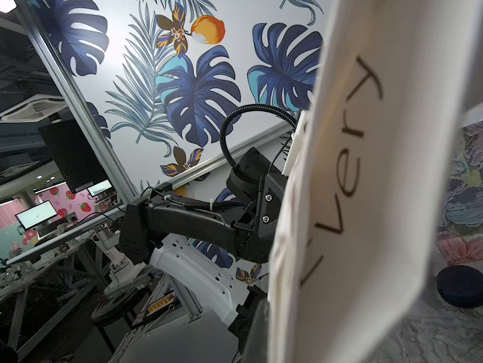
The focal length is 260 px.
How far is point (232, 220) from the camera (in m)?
0.410
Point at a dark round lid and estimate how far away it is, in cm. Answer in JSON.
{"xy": [463, 288], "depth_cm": 47.1}
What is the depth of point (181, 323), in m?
0.799
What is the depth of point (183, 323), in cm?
79.4
